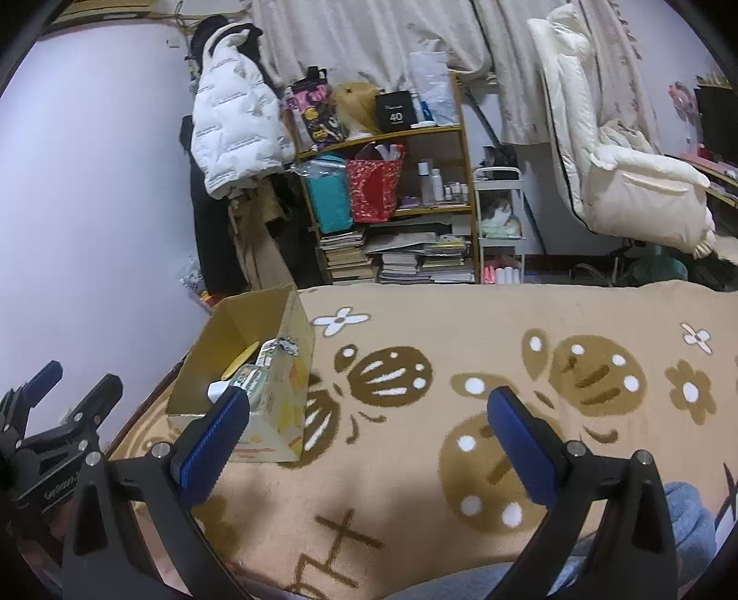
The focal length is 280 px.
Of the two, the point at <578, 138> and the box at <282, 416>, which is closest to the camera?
box at <282, 416>
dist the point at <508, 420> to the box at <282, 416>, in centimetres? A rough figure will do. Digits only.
25
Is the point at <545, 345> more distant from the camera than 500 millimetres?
no
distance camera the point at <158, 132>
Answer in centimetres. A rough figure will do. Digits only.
87
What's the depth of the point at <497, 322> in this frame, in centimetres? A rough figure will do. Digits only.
43
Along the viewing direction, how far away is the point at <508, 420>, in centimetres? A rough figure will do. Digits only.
9
